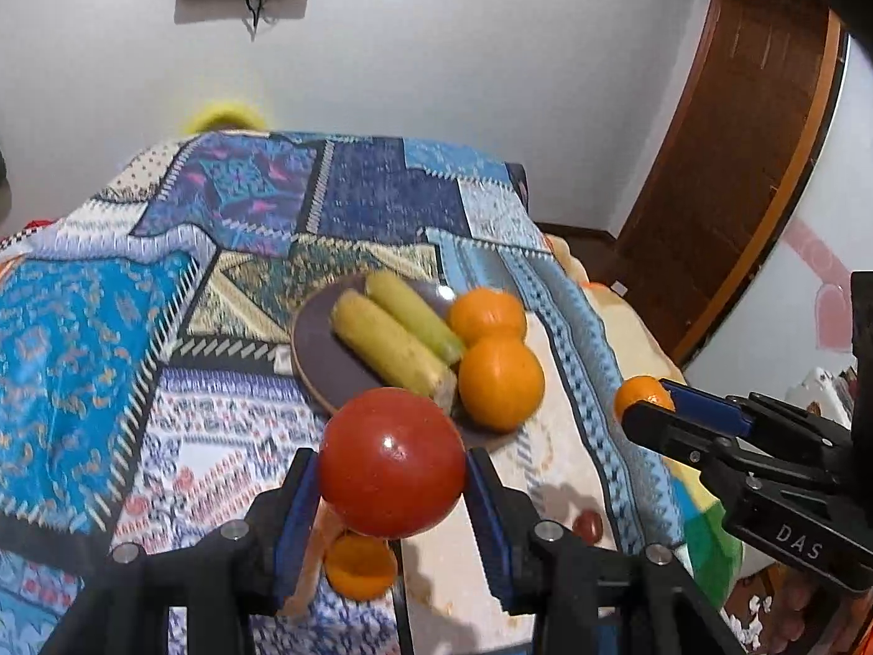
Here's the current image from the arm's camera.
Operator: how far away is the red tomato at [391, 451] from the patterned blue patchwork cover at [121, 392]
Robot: about 21.3 cm
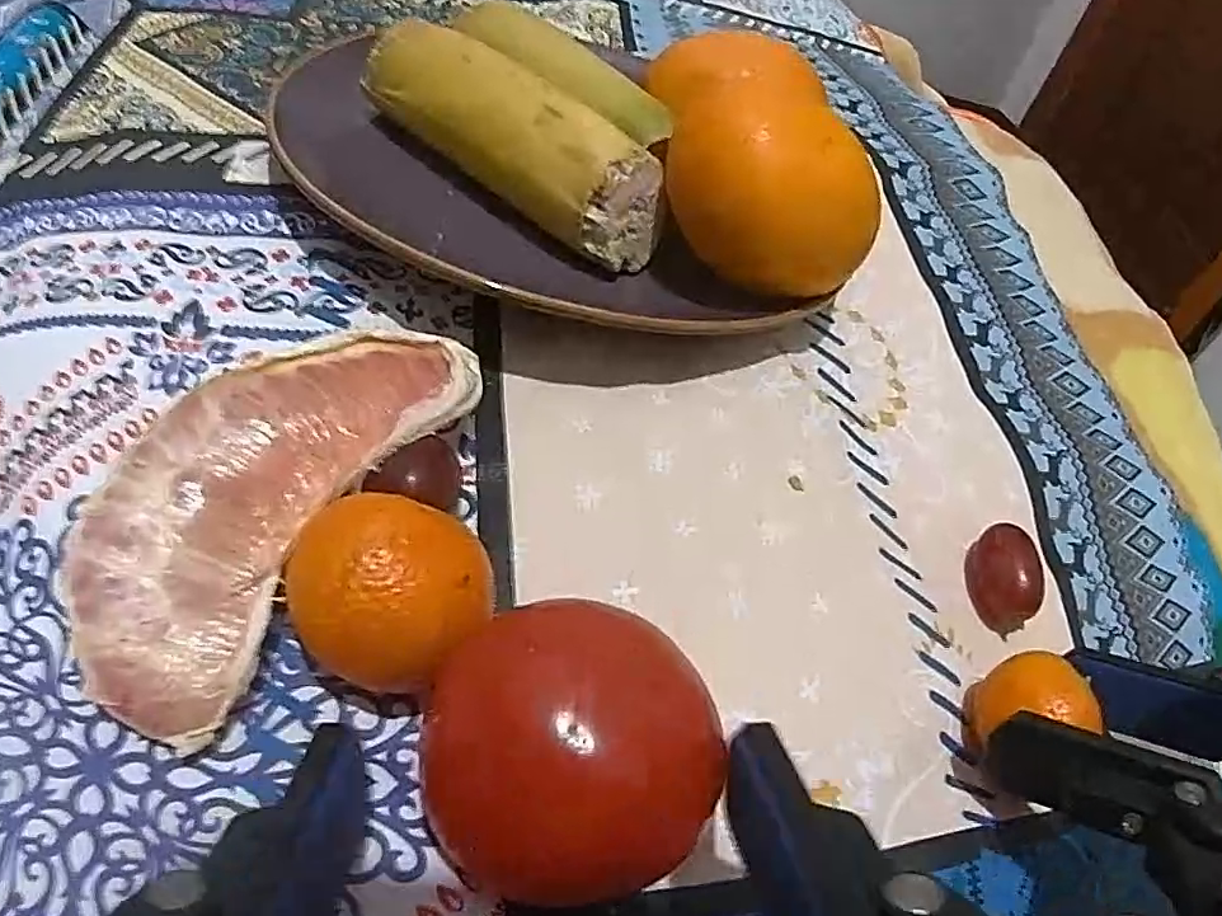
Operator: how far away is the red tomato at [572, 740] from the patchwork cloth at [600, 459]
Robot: about 9.2 cm
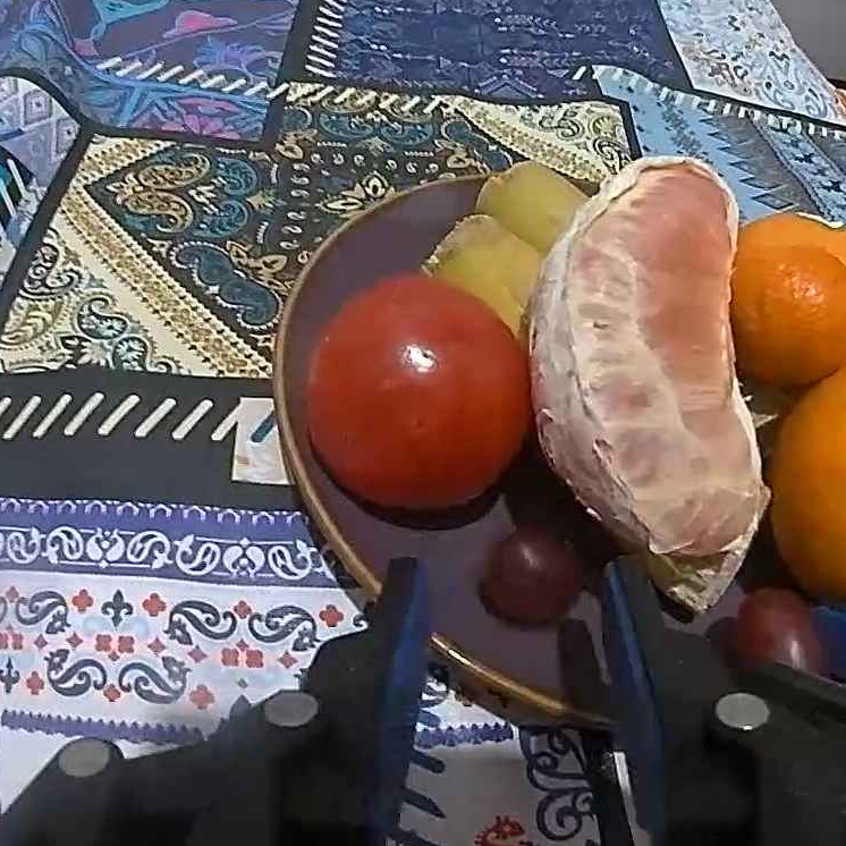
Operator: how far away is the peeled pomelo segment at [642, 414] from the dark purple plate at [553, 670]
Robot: about 5.5 cm
